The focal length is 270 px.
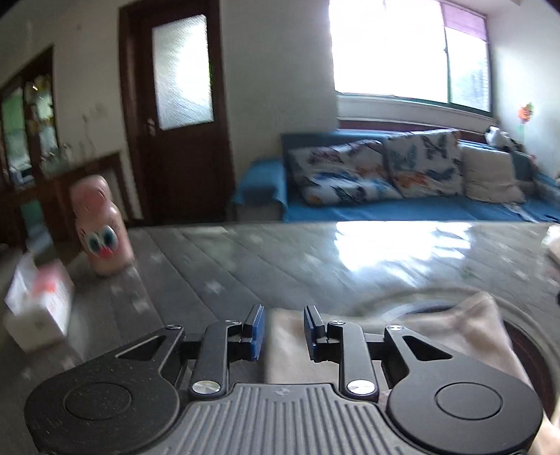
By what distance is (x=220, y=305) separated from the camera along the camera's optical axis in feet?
0.966

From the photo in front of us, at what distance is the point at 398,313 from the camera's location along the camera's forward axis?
0.851 feet

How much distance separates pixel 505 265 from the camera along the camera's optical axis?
30.5 cm

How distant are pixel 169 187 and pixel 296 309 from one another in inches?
84.04

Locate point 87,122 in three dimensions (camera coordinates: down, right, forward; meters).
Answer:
(-0.950, -1.666, 1.728)

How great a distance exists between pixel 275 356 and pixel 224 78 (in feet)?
6.222

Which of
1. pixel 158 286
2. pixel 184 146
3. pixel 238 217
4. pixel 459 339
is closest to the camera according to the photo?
pixel 459 339

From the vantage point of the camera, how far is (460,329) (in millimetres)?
219

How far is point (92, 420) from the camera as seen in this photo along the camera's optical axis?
0.036m

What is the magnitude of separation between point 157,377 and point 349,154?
5.584ft

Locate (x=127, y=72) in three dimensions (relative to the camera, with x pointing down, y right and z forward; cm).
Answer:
(-127.4, -121.5, 160.6)

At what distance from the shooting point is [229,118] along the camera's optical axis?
177.4 centimetres

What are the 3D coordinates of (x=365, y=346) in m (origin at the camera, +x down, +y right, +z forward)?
(0.039, 0.028, 0.079)

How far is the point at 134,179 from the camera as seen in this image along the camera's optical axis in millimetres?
1976

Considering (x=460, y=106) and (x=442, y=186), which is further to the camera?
(x=460, y=106)

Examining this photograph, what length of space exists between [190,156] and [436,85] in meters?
2.569

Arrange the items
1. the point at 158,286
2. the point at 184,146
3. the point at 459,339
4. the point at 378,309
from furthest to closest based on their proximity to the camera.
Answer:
the point at 184,146 > the point at 158,286 > the point at 378,309 > the point at 459,339

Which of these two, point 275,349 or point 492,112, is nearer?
point 275,349

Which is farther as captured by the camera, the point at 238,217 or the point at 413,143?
the point at 413,143

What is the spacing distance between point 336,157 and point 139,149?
1573 mm

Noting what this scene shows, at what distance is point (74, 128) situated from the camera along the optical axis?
5.680ft

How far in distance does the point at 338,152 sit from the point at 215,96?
3.356 ft

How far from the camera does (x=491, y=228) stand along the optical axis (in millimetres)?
420
